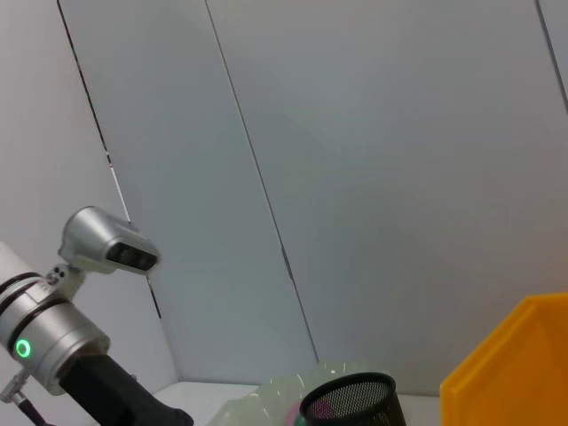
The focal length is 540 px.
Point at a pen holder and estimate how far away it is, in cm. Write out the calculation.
Position in the image: (351, 404)
Edges: (303, 398), (398, 398)
Size in the image = 398 - 303 = 95 px
Actual size ~ 8.4 cm
Depth = focal length * actual size / size in the image = 540 * 8.4 / 95 = 47.7 cm
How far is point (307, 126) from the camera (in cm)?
66.8
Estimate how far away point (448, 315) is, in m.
0.593
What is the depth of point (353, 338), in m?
0.699
